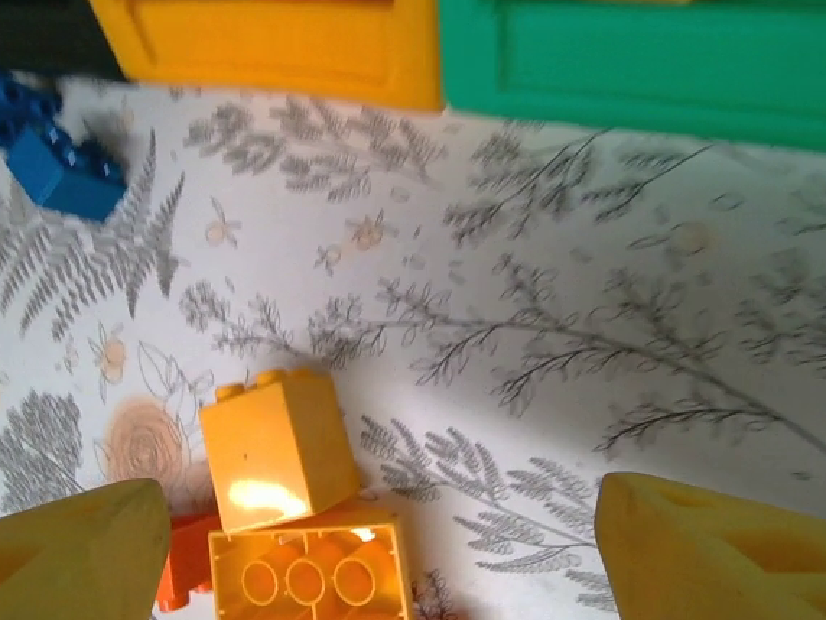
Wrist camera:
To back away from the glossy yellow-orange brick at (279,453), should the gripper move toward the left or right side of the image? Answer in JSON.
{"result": "right"}
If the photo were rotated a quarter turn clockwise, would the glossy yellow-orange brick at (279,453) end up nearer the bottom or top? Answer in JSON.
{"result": "top"}
